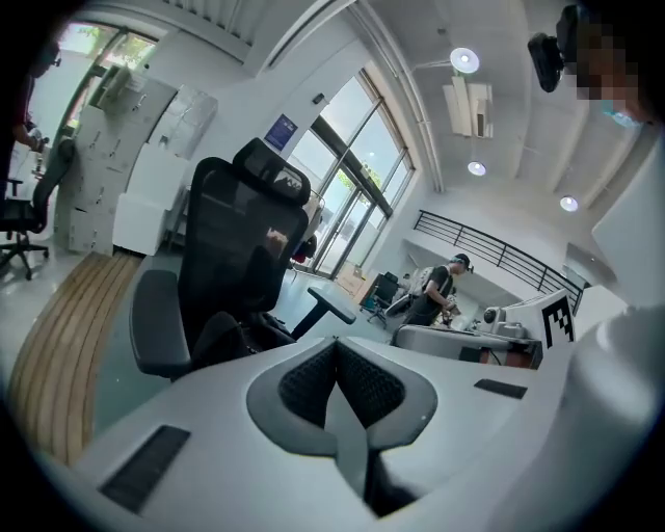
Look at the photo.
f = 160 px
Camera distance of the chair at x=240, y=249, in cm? 55.7 cm
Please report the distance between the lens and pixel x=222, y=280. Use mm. 527 mm
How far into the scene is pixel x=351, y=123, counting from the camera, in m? 2.587 m
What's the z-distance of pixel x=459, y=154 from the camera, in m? 3.396 m
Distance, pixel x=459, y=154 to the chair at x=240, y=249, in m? 5.955 m
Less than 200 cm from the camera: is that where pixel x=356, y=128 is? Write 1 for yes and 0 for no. 0
